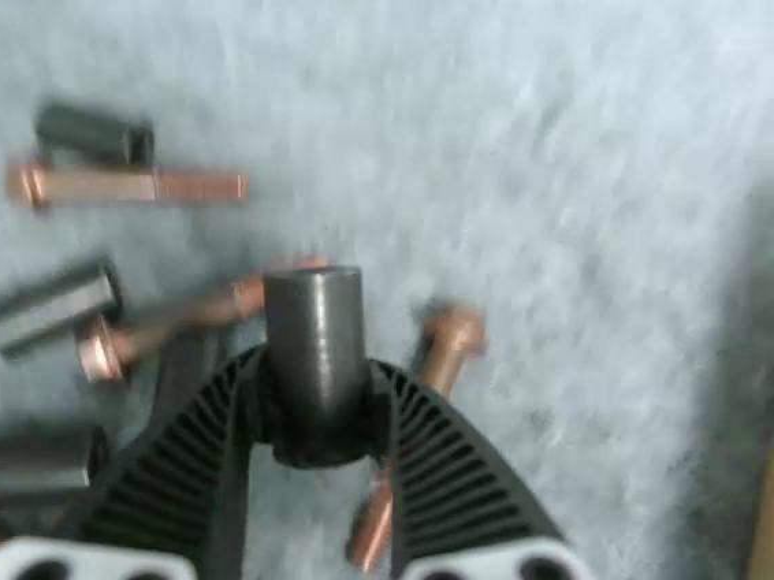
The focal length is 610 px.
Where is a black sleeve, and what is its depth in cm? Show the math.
Position in the image: (312, 326)
Edge pixels: (309, 271), (322, 466)
Size in the image = sqrt((322 - 309)^2 + (466 - 271)^2) = 195 px
Actual size ≈ 3.7 cm
Distance from the camera = focal length * actual size / size in the image = 610 * 3.7 / 195 = 11.6 cm
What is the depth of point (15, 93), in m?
0.215
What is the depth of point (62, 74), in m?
0.219
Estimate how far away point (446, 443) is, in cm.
10.1
